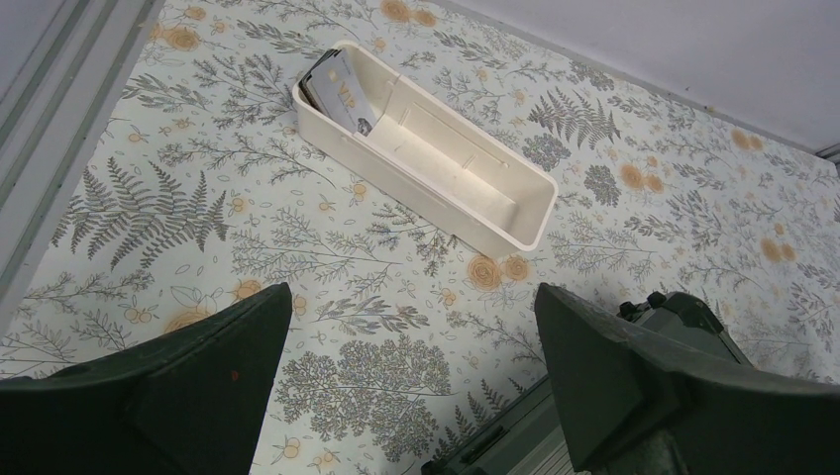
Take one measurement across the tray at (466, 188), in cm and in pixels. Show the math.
True size ≈ 10.7 cm
Edge pixels: (393, 197), (453, 111)
Size in pixels = √((453 - 393)² + (197 - 111)²) = 105 px
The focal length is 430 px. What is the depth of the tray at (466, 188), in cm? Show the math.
Distance = focal length · true size / size in pixels = 430 · 10.7 / 105 = 43.8 cm
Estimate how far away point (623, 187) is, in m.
0.573
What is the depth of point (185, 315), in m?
0.344
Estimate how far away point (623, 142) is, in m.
0.608
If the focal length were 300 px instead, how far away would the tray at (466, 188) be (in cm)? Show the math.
Distance = focal length · true size / size in pixels = 300 · 10.7 / 105 = 30.6 cm
